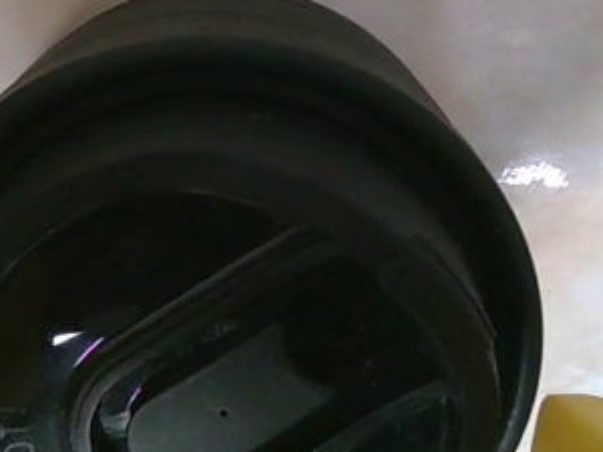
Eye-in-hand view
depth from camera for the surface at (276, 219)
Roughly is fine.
~8 centimetres

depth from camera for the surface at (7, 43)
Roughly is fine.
~13 centimetres

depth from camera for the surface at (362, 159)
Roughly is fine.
~9 centimetres

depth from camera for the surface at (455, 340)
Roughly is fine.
~9 centimetres

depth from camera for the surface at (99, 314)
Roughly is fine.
~8 centimetres

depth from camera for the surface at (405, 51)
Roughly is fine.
~14 centimetres

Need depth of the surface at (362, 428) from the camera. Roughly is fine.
~9 centimetres

